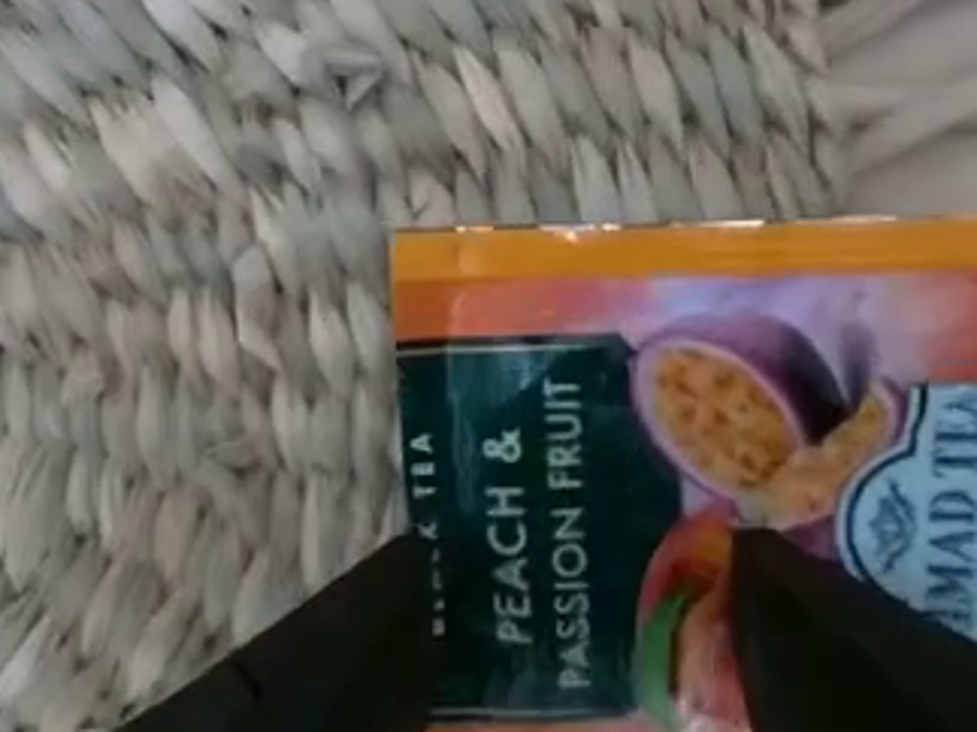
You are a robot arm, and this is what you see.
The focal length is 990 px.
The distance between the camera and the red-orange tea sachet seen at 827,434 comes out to 10 centimetres.
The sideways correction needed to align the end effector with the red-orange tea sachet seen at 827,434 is 2 centimetres to the right.
